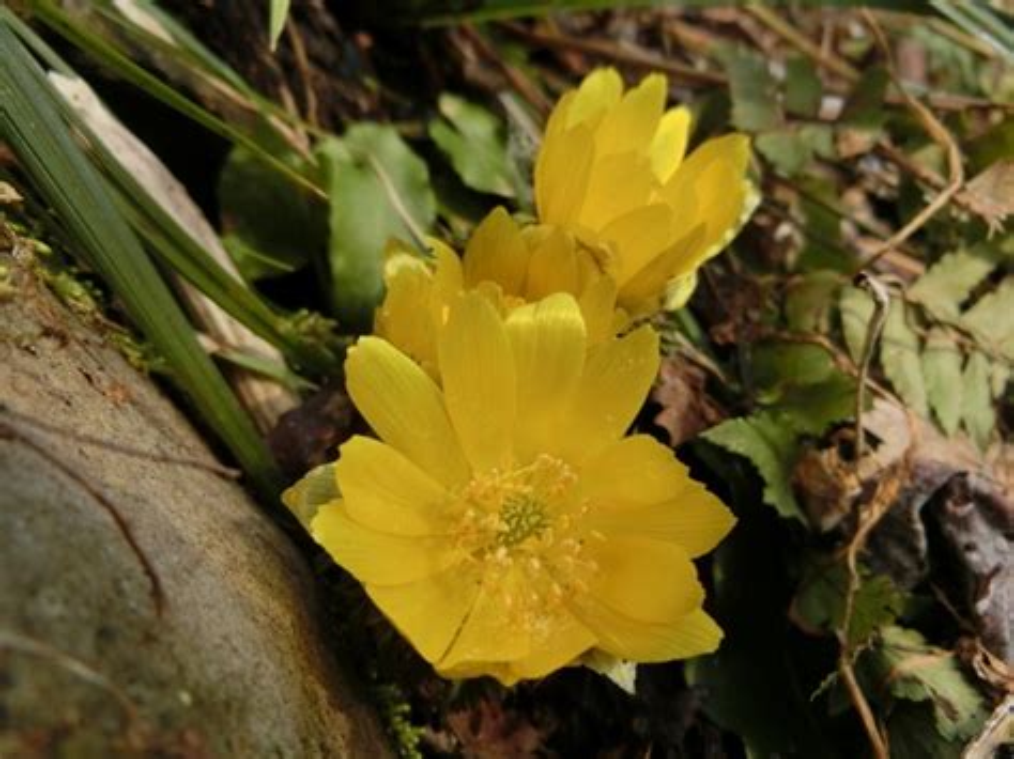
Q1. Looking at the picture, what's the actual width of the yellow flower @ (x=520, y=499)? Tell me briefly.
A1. The yellow flower @ (x=520, y=499) has a width of 44 mm.

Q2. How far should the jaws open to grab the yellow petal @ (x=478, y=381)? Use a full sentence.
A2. The span of the yellow petal @ (x=478, y=381) from edge to edge is 7 mm.

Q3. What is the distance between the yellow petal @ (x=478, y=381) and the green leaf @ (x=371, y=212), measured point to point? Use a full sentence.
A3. The yellow petal @ (x=478, y=381) and the green leaf @ (x=371, y=212) are 44 mm apart.

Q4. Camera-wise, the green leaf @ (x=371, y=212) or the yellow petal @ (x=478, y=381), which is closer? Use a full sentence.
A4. Between the green leaf @ (x=371, y=212) and the yellow petal @ (x=478, y=381), the lens is nearest to the yellow petal.

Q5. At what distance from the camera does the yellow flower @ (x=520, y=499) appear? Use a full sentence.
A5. Seen from the camera, the yellow flower @ (x=520, y=499) lies at a depth of 191 mm.

